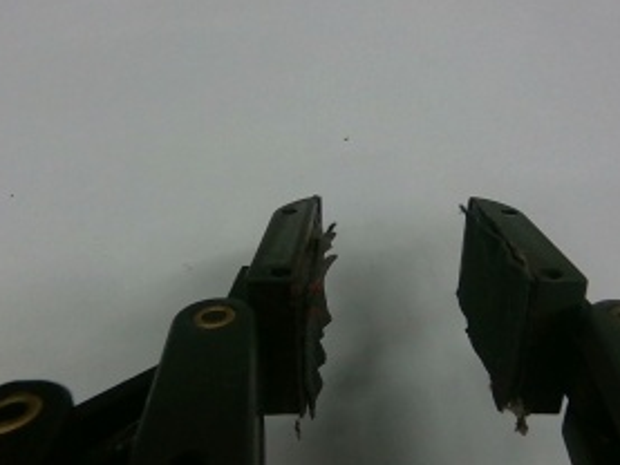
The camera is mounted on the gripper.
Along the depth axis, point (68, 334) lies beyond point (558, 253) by 2 inches.
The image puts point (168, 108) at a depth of 7 inches.
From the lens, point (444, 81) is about 7 inches away.
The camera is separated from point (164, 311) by 5 inches.
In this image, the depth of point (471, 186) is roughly 6 inches.
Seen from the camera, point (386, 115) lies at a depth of 7 inches.
